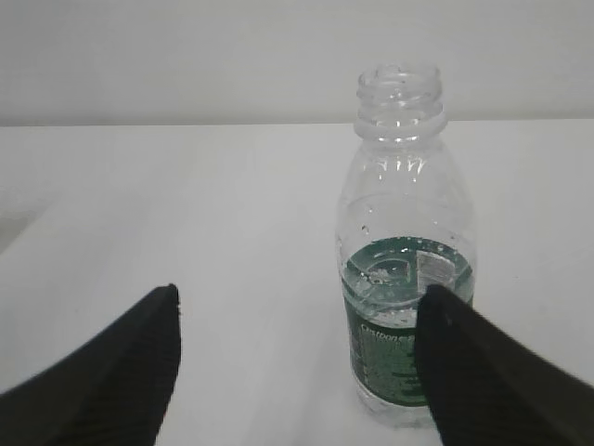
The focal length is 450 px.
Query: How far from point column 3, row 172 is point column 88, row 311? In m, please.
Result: 0.303
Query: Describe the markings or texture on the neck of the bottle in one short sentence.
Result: The neck has raised screw-thread ridges running around it.
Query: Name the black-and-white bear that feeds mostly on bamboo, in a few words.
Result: The giant panda
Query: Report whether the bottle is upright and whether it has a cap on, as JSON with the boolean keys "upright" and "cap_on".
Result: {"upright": true, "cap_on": false}
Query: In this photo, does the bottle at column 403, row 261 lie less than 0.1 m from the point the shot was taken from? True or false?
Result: false
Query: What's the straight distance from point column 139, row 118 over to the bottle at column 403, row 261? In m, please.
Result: 0.510
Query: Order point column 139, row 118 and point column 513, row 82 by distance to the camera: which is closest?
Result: point column 513, row 82
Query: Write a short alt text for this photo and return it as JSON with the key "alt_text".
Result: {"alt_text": "A clear plastic bottle with a green lower part on a white surface, with dark gripper fingers at the bottom of the view"}
